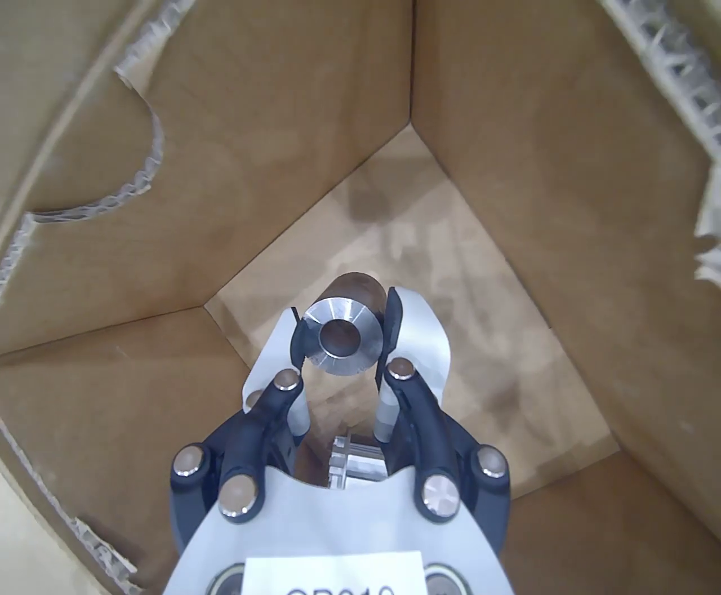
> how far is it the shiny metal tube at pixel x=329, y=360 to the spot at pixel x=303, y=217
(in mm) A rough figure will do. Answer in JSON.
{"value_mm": 131}
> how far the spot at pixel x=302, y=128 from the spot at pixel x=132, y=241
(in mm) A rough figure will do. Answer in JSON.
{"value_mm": 87}
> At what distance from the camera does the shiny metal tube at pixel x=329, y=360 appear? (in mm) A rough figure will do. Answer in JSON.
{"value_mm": 118}
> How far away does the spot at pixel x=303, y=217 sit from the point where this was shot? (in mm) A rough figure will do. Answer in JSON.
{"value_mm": 210}
